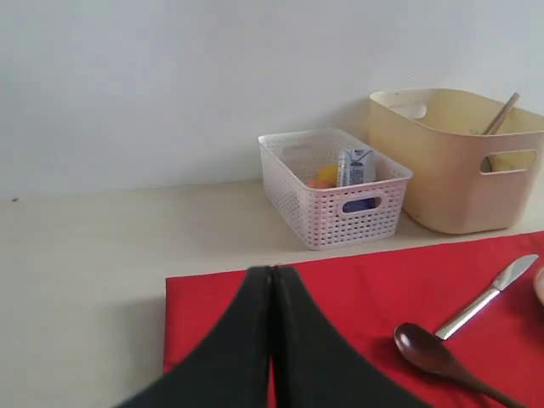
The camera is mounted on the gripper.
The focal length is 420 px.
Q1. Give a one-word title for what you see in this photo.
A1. Tableware

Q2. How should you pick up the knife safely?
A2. By its handle, avoiding the blade.

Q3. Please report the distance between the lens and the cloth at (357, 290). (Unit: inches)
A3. About 17.1 inches.

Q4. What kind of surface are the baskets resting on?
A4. They rest on a plain, light-coloured tabletop or counter in front of a pale wall.

